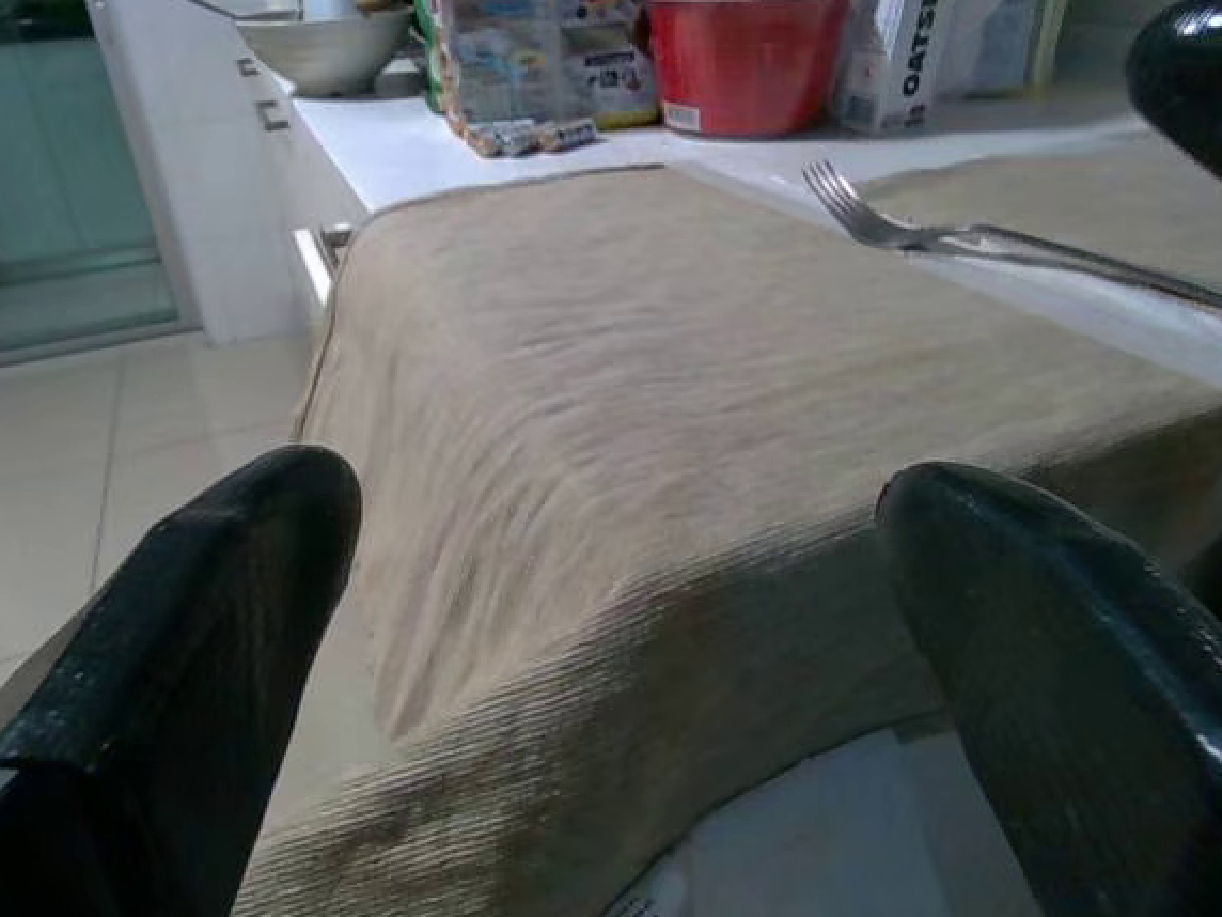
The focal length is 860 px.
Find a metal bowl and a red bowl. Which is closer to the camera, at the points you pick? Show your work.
Metal bowl: at (327, 56), depth: about 73.0 cm
Red bowl: at (731, 45), depth: about 50.4 cm
Compare the depths: 50.4 < 73.0
Answer: red bowl
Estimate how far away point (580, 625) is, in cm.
18.2
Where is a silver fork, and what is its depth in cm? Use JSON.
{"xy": [870, 225], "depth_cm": 36.9}
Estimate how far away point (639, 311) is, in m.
0.30
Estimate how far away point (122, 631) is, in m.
0.06
